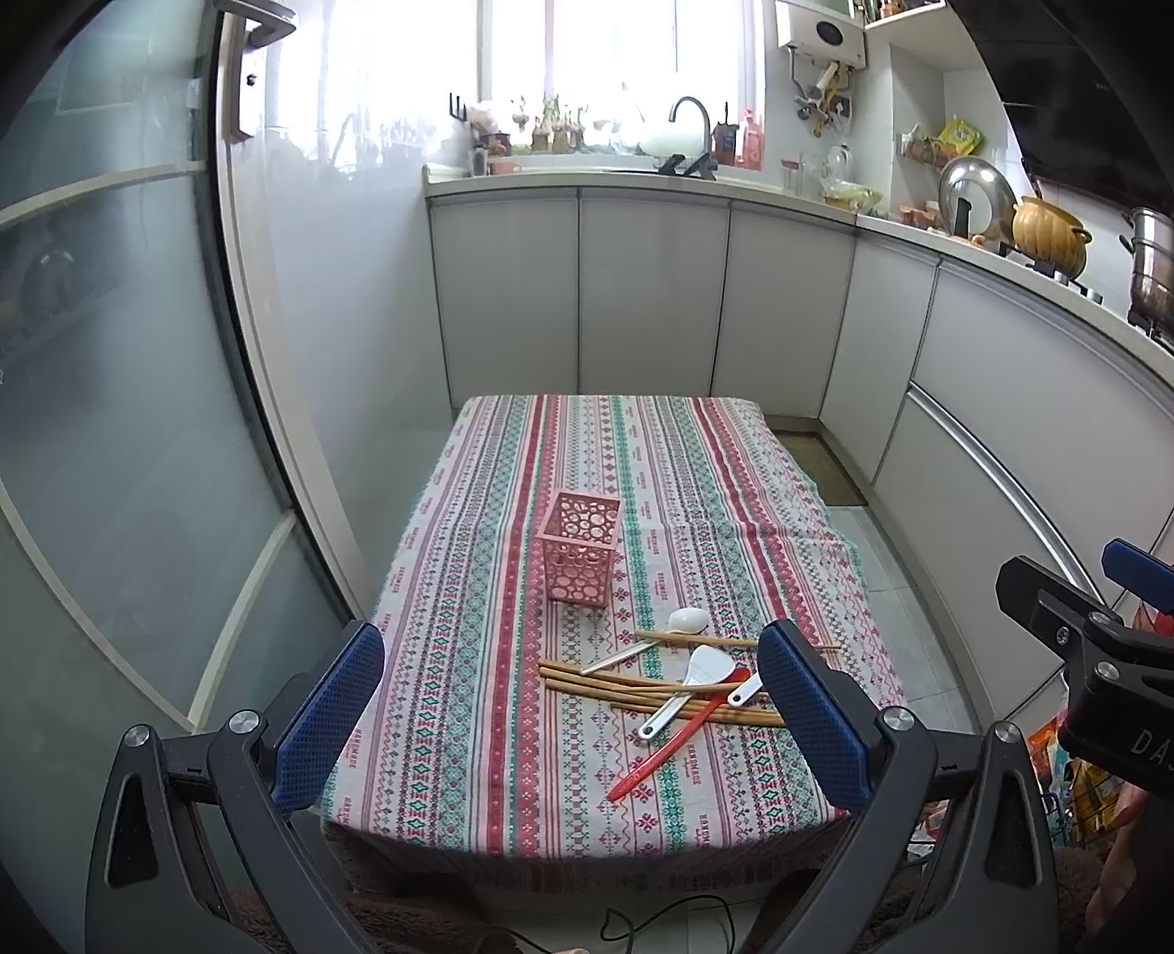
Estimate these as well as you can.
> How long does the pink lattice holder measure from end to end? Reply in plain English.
5 inches, roughly.
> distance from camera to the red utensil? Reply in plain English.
16 inches, roughly.
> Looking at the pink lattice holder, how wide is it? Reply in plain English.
It's about 3 inches across.
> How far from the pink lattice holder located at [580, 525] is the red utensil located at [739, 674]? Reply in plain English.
Roughly 9 inches in a straight line.
